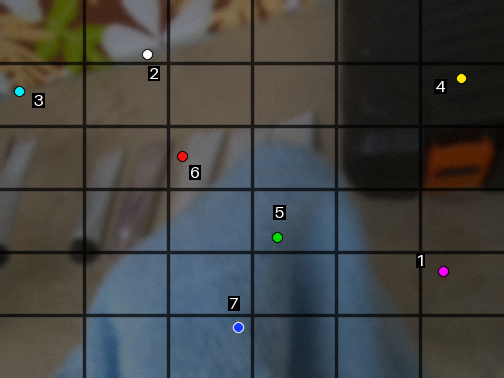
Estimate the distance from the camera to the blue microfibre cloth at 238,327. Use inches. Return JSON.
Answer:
{"value_in": 2.4}
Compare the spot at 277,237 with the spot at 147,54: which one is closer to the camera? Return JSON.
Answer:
{"value": "spot at 277,237"}
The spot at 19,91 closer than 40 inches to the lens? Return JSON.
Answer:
{"value": true}
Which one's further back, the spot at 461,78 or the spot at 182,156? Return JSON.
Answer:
{"value": "spot at 182,156"}
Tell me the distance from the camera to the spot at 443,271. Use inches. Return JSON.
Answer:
{"value_in": 10.7}
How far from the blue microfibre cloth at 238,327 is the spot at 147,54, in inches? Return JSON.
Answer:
{"value_in": 24.4}
